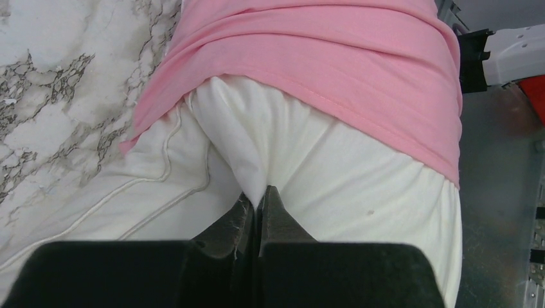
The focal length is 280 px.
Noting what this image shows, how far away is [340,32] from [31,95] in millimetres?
312

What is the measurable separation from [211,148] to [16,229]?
0.779 ft

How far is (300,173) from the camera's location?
0.156 m

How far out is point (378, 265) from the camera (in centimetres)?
3.3

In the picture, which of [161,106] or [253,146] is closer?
[253,146]

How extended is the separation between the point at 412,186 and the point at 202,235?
141 mm

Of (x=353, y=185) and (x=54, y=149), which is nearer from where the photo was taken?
(x=353, y=185)

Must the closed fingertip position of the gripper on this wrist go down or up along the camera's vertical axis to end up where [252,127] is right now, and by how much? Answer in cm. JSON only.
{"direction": "up", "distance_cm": 3.5}

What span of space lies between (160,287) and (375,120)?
0.543 ft

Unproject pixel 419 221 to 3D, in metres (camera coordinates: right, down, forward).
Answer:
(0.089, 0.040, 0.172)

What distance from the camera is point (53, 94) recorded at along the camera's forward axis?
0.292 metres

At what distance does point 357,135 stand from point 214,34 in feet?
0.358

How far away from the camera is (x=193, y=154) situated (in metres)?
0.174

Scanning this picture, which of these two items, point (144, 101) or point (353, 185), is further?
point (144, 101)

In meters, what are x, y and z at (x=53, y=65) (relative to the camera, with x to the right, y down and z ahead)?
(-0.238, -0.098, 0.296)

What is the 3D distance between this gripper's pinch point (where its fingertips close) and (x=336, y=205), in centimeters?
4.3

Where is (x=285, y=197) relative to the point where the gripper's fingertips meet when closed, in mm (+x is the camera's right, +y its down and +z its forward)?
(13, 3, 3)

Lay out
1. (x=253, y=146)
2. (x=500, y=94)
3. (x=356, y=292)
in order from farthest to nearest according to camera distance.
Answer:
1. (x=500, y=94)
2. (x=253, y=146)
3. (x=356, y=292)

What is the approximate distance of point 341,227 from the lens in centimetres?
15.3

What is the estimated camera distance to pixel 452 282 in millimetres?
185

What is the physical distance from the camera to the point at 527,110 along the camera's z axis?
0.724m

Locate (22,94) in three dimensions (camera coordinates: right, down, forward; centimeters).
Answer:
(-25.7, -6.4, 28.1)

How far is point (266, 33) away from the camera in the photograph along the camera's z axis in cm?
17.4

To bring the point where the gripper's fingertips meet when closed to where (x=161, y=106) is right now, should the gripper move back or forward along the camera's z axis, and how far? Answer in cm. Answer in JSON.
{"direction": "forward", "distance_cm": 2.8}

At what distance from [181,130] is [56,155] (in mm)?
201

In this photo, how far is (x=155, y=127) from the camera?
0.179 meters

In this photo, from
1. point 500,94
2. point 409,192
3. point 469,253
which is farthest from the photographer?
point 500,94
